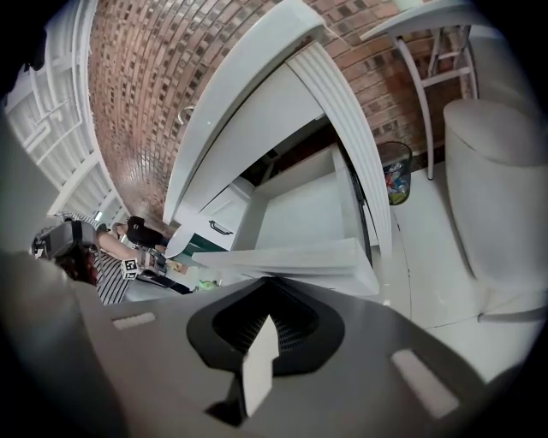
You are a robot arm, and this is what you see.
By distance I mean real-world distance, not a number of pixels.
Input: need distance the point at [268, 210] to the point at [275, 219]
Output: 5.3 cm.
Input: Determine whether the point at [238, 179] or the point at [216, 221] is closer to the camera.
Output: The point at [238, 179].
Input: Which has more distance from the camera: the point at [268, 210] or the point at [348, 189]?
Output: The point at [268, 210].
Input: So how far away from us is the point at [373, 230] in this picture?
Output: 36.8 cm.
